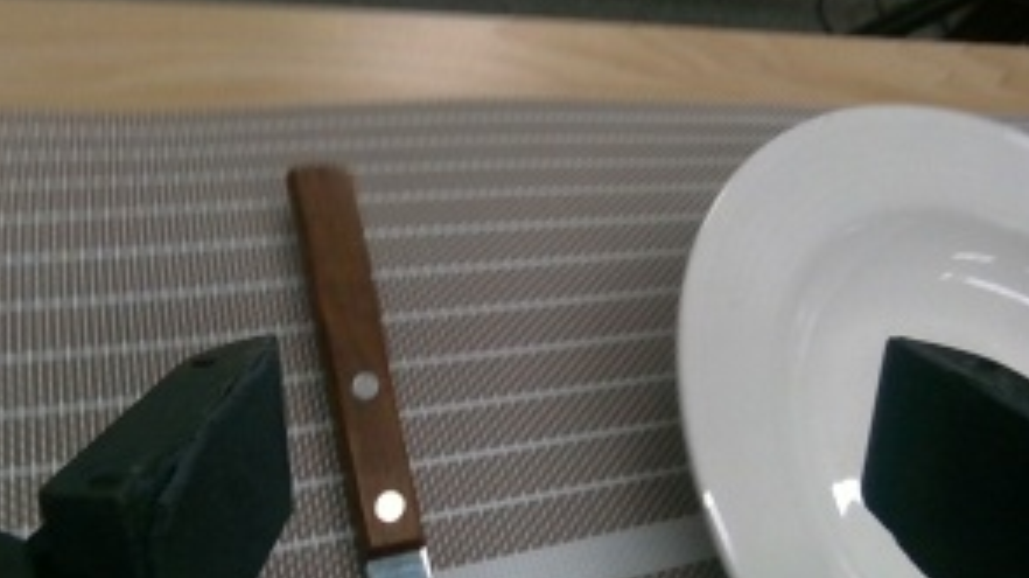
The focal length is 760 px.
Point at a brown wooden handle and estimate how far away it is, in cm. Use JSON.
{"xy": [323, 187], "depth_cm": 19.0}
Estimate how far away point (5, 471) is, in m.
0.15
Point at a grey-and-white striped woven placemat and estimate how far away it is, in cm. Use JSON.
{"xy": [533, 201], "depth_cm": 22.6}
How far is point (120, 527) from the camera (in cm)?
6.3
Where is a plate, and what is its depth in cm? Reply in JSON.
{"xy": [911, 222], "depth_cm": 22.4}
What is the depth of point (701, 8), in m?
1.47
